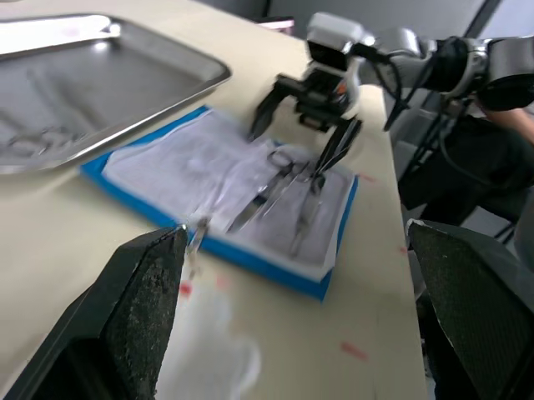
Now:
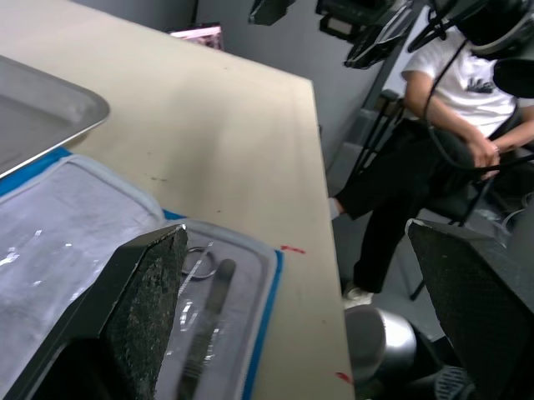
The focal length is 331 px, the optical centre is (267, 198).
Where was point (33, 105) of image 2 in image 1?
[176, 68]
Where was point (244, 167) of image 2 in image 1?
hidden
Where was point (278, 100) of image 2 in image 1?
hidden
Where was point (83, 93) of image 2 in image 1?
[211, 61]
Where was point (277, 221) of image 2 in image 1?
[354, 159]
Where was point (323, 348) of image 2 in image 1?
[388, 231]
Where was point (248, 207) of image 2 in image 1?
hidden
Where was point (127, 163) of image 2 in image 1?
[244, 111]
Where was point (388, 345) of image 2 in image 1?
hidden
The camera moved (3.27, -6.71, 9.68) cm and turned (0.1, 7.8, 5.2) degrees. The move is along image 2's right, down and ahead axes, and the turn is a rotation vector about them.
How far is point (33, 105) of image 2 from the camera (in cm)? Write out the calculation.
In image 1: (176, 68)
Lens distortion: small
With the camera's turn undone = (176, 68) rotated by (-0.1, -7.8, -5.2) degrees = (113, 73)
Shift in x = 113 - 33 = 80 px
Pixels from centre = 113 - 267 = -154 px
Depth = (focal length · move right - pixels from centre · move ahead) / shift = (331 · 3.27 - (-154) · 9.68) / 80 = (1082.37 - (-1490.72)) / 80 = 2573.09 / 80 = 32.2 cm
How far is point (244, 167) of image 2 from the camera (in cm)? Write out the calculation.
In image 1: hidden, so can't triangulate
Depth by eye ≈ 33.4 cm
